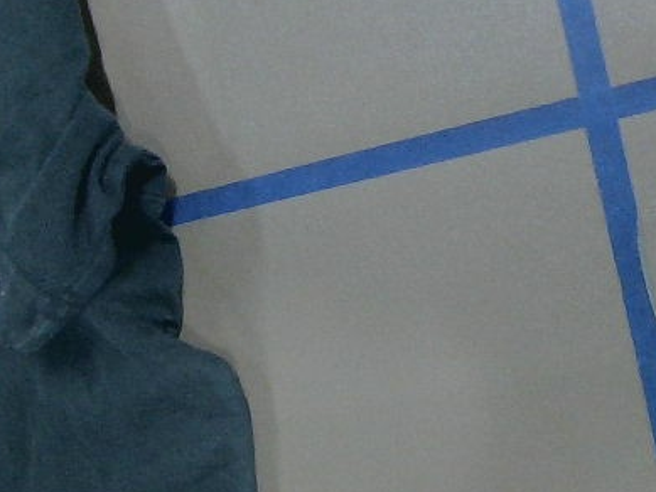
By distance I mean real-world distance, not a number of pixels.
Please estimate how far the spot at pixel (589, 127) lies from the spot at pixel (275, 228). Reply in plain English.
Best guess: 109 mm.
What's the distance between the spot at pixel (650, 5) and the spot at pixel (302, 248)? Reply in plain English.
Roughly 136 mm in a straight line.
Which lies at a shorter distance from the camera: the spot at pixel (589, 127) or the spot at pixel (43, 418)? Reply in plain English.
That would be the spot at pixel (589, 127).
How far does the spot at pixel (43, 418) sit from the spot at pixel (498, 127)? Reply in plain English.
About 193 mm, straight-line.
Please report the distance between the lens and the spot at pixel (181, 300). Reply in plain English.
Around 281 mm.
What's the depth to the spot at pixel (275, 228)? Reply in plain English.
I'd say 271 mm.
